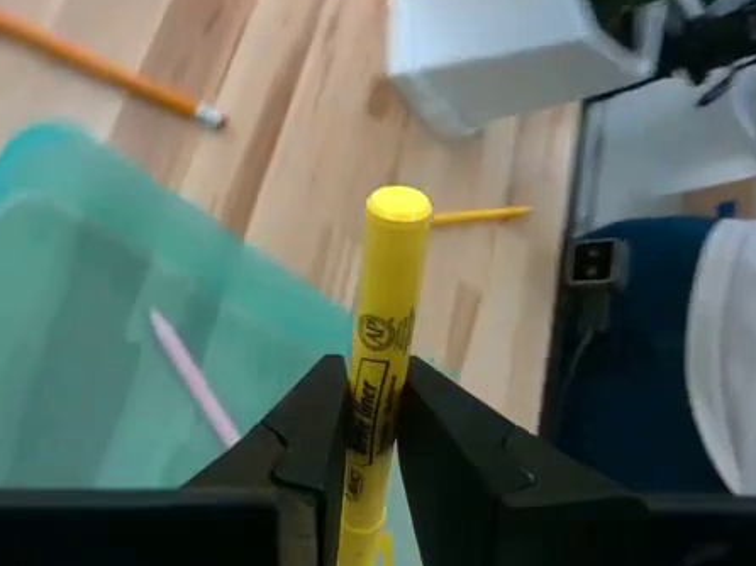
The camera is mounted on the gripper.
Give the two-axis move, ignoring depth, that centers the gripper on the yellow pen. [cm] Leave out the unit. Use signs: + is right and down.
(-0.2, -1.7)

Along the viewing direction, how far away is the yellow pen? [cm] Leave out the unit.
8.9

